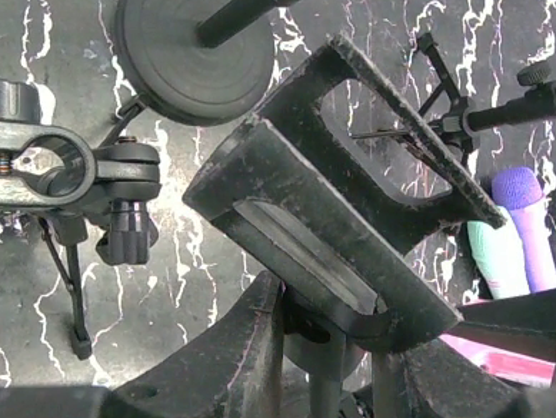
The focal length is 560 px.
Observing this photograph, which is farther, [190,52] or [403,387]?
[190,52]

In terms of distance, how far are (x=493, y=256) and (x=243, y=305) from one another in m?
0.42

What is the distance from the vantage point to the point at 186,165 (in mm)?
382

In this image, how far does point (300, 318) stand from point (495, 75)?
0.49m

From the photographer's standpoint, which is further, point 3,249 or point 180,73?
point 180,73

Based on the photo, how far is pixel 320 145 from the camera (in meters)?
0.10

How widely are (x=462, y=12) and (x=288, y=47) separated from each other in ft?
0.69

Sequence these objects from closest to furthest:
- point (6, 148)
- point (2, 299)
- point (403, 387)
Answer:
1. point (403, 387)
2. point (6, 148)
3. point (2, 299)

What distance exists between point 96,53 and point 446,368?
12.92 inches

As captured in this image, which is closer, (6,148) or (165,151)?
(6,148)

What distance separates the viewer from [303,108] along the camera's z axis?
9.9 cm

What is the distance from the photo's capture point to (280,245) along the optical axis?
10.7 cm

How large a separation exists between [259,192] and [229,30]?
0.878ft

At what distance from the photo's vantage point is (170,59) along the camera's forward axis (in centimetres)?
36.2

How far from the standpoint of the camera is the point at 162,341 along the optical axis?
1.205 feet

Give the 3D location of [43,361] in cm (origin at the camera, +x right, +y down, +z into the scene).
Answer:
(-13.4, 8.8, 33.3)

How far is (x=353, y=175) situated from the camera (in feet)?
0.35

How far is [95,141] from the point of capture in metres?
0.35

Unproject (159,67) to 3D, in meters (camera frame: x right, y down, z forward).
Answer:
(-0.073, -0.087, 0.359)

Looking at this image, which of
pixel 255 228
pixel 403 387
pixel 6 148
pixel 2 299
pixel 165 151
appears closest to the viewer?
pixel 403 387

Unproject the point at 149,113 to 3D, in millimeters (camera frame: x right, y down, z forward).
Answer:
(-82, -61, 371)

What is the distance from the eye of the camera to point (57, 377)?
0.34 meters
